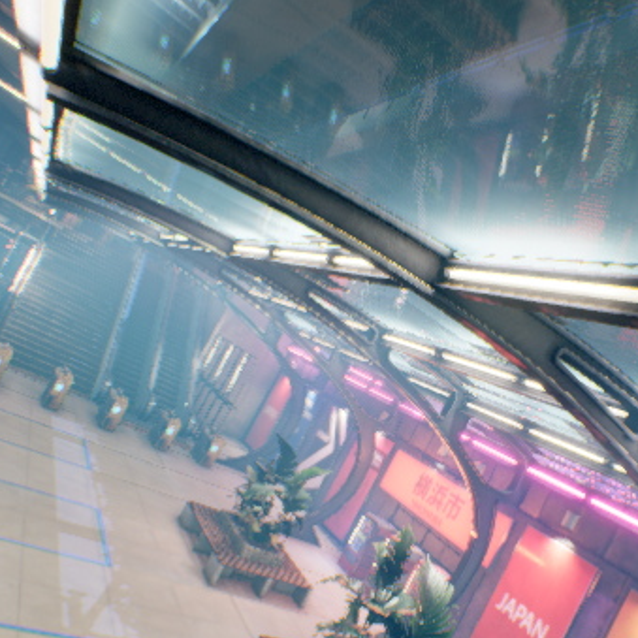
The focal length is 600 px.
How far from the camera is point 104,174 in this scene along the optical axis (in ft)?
220

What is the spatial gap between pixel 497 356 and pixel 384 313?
16.6 m

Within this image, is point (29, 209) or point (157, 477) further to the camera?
point (29, 209)

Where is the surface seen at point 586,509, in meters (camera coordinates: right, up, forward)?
(6.94, -4.93, 14.23)

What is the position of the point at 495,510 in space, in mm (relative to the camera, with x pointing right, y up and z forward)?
(4748, -5161, 15064)

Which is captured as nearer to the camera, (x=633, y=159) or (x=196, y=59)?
(x=633, y=159)

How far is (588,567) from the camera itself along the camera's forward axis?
521 inches

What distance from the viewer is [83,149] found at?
6515cm

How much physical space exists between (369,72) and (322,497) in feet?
53.8

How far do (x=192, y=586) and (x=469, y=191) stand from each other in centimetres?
1932

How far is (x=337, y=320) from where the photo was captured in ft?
42.1

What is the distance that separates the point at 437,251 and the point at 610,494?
11880 millimetres

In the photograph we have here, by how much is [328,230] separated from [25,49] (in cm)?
212

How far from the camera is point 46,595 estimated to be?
35.3 ft

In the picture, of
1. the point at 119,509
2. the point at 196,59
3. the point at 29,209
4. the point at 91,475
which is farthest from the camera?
the point at 29,209

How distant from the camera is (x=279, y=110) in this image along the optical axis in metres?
30.2

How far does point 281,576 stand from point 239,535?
1573 mm

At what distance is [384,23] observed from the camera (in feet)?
60.2

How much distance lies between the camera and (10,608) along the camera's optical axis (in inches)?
392

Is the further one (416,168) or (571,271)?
(416,168)

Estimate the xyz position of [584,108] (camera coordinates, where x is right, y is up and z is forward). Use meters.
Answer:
(7.54, 5.86, 16.89)

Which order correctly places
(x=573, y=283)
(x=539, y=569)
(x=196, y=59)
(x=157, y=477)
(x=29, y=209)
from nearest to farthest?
(x=573, y=283)
(x=539, y=569)
(x=157, y=477)
(x=196, y=59)
(x=29, y=209)

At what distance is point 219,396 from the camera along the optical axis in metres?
29.4
